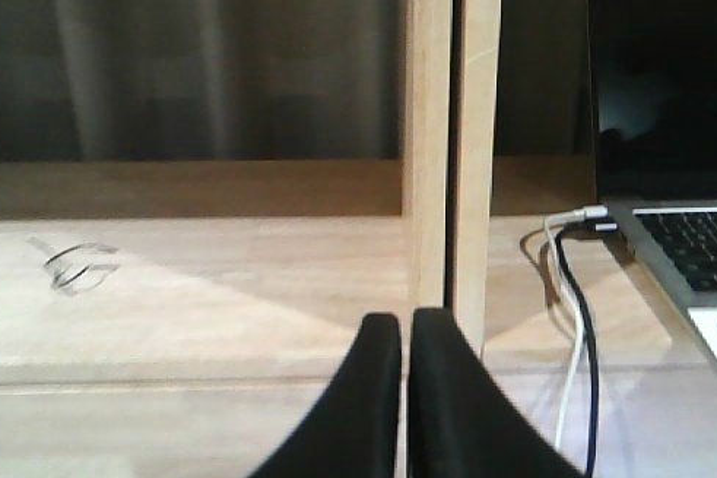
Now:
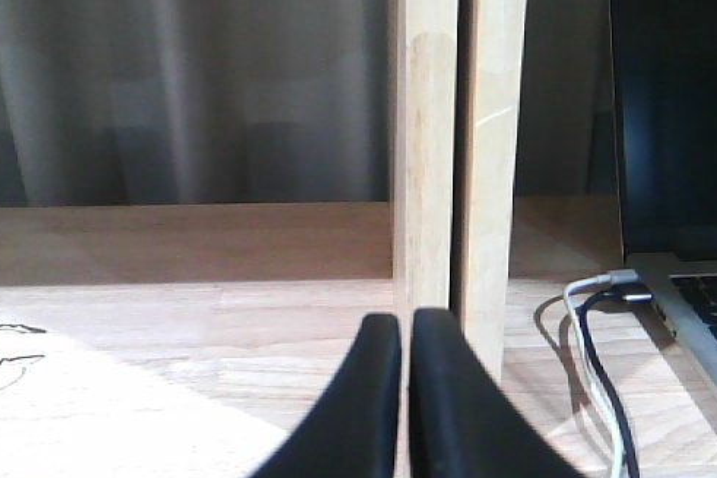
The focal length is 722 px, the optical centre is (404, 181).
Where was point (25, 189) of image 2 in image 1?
[81, 148]
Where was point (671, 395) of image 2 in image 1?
[627, 297]
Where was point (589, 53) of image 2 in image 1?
[574, 31]
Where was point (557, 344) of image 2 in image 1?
[537, 262]
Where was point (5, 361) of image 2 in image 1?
[87, 270]
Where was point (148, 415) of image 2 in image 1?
[207, 307]
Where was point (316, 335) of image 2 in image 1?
[339, 255]
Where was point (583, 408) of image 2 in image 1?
[555, 305]
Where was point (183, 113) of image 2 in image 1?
[218, 83]
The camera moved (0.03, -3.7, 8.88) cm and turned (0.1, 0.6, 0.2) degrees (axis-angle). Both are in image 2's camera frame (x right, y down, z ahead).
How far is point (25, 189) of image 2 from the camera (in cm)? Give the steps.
In image 1: (81, 148)
Lens distortion: small
Without the rotation = (81, 148) rotated by (-0.1, -0.6, -0.2) degrees = (72, 150)
Disparity in x = 72 - 25 = 47 px
Pixels from centre = 72 - 404 = -332 px
Depth = (focal length * move right - pixels from centre * move ahead) / disparity = (722 * 0.03 - (-332) * 8.88) / 47 = (21.66 - (-2948.16)) / 47 = 2969.82 / 47 = 63.2 cm
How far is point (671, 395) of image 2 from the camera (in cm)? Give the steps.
In image 1: (627, 297)
Lens distortion: small
Without the rotation = (627, 297) rotated by (-0.1, -0.6, -0.2) degrees = (619, 297)
Disparity in y = 297 - 395 = -98 px
Pixels from centre = 297 - 181 = 116 px
Depth = (focal length * move down - pixels from centre * move ahead) / disparity = (722 * (-3.7) - 116 * 8.88) / (-98) = (-2671.4 - 1030.08) / (-98) = -3701.48 / (-98) = 37.8 cm
